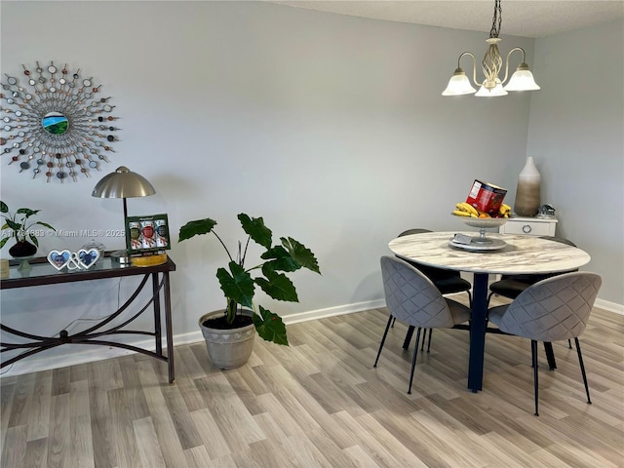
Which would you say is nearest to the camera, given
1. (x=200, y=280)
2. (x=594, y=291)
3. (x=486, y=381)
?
(x=594, y=291)

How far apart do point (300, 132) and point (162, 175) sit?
107cm

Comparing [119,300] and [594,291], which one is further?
[119,300]

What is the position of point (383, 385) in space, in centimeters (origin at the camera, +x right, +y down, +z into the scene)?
(42, 89, 272)

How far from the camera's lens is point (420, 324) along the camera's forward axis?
257 cm

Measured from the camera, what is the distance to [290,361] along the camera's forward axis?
303 centimetres

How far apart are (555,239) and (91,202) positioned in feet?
10.3

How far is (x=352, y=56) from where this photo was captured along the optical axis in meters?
3.58

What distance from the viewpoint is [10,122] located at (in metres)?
2.62

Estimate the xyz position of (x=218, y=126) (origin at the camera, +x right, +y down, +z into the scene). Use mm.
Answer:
(-636, -736, 3176)

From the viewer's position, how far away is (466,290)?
327 cm

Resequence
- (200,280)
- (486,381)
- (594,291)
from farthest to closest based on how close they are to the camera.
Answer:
1. (200,280)
2. (486,381)
3. (594,291)

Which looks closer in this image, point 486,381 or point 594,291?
point 594,291

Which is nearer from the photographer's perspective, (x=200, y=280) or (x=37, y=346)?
(x=37, y=346)

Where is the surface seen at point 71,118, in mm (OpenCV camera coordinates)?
(-1421, -683, 2750)

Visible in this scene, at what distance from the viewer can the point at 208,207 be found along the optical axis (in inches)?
127

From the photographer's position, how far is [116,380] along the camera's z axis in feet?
9.08

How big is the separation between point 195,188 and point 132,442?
162 cm

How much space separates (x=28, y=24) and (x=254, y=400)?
2.44 m

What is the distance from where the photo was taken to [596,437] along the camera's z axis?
2236 mm

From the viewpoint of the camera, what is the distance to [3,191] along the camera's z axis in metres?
2.66

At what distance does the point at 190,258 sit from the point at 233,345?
0.73 metres

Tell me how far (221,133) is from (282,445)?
202 cm
